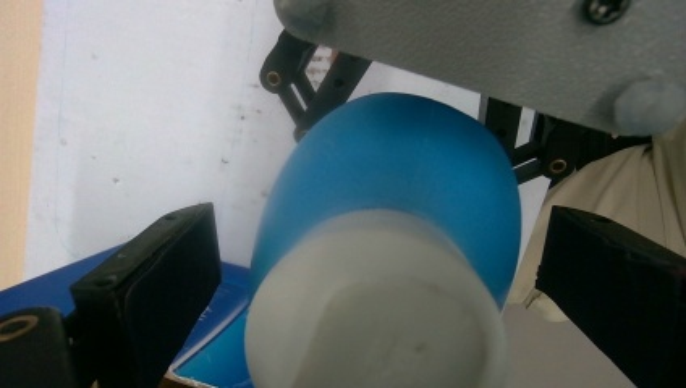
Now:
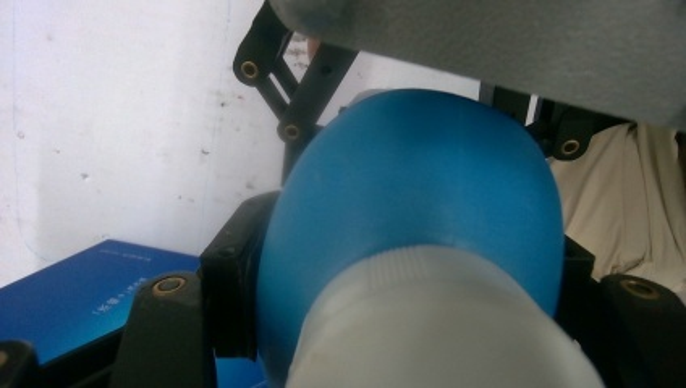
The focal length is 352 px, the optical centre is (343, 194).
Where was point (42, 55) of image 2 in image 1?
[87, 72]
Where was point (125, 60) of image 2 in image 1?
[157, 77]
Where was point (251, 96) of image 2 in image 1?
[269, 110]
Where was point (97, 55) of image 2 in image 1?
[134, 72]
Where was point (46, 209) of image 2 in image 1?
[80, 210]
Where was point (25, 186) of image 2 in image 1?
[63, 188]
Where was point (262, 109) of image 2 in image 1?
[279, 122]
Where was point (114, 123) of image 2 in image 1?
[144, 133]
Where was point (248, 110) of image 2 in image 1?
[266, 124]
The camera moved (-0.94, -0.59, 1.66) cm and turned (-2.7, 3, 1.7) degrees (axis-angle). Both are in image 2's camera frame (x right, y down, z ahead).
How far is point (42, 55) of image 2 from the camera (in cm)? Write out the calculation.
Same point in image 1: (87, 72)
Lens distortion: small
Corrected for the turn = (87, 72) rotated by (2.7, -3, -1.7) degrees = (49, 56)
Parallax in x = 49 - 42 = 7 px, too small to triangulate
Depth by eye ≈ 30.6 cm
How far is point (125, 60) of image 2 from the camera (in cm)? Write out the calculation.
Same point in image 1: (157, 77)
Lens distortion: small
Corrected for the turn = (157, 77) rotated by (2.7, -3, -1.7) degrees = (125, 61)
Parallax in y = 61 - 60 = 1 px, too small to triangulate
Depth by eye ≈ 30.6 cm
